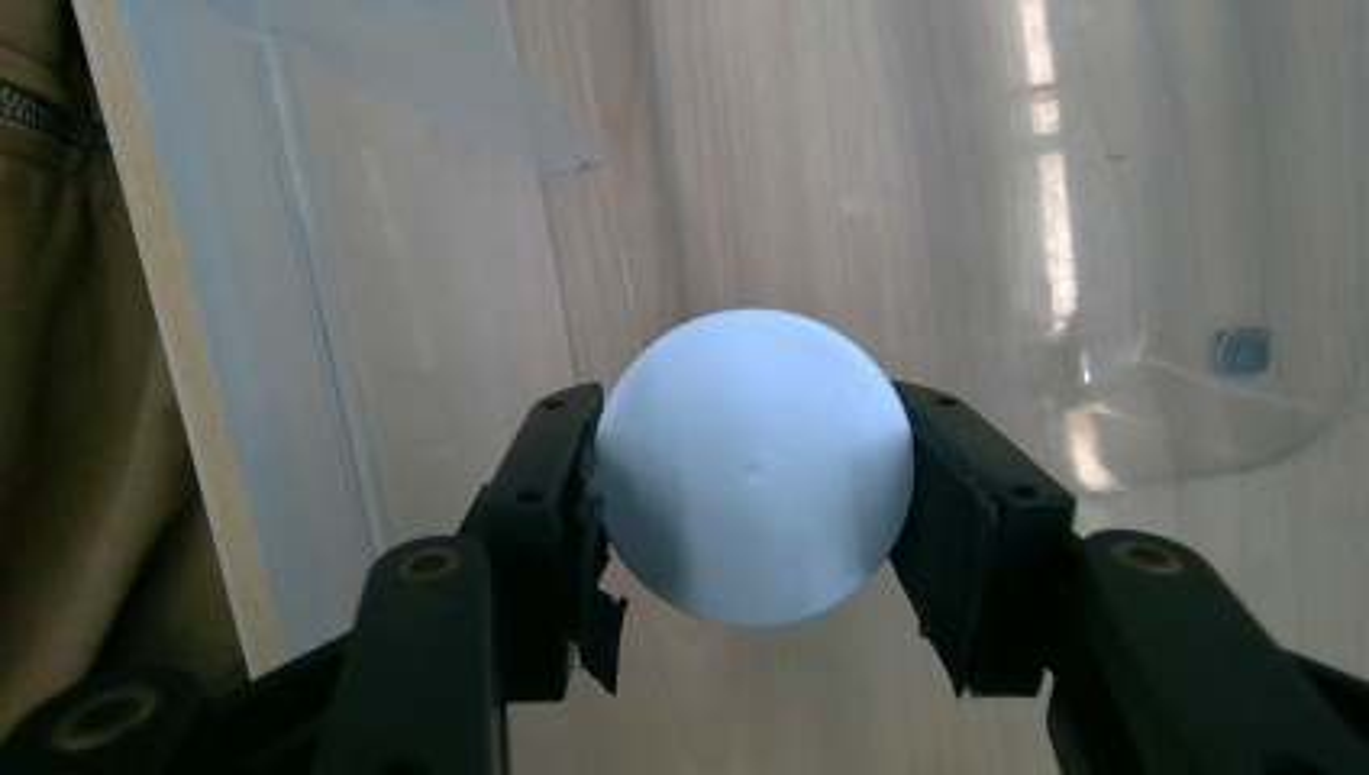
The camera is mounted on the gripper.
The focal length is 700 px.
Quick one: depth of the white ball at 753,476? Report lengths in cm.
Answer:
8.4 centimeters
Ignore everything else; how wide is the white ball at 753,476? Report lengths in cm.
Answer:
3.9 centimeters
